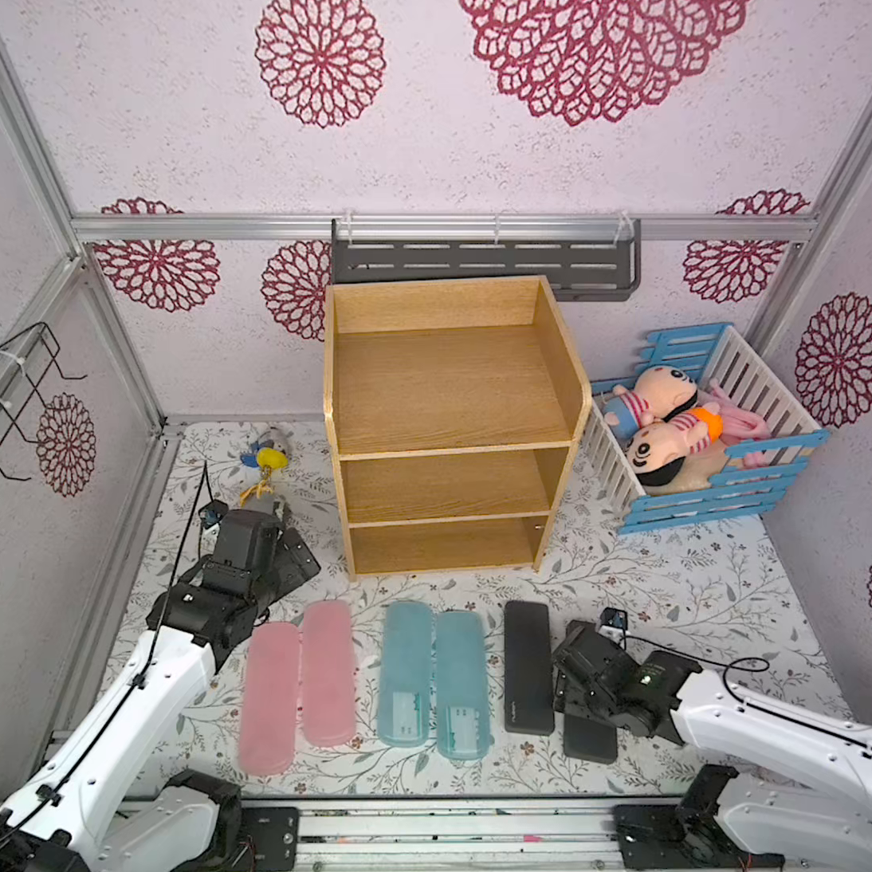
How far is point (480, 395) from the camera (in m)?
0.821
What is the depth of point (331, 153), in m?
0.880
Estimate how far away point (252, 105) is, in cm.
83.2
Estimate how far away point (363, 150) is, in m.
0.874
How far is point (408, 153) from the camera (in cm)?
88.0
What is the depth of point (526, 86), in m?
0.814
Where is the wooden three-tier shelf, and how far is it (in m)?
(457, 413), 0.805 m
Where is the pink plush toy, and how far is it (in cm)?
(739, 424), 105.2 cm
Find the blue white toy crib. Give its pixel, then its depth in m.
(702, 427), 0.997 m
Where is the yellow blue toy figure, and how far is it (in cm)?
(262, 453), 113.1 cm
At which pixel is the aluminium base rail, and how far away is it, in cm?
(534, 845), 76.0 cm
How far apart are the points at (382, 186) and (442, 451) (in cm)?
45.2
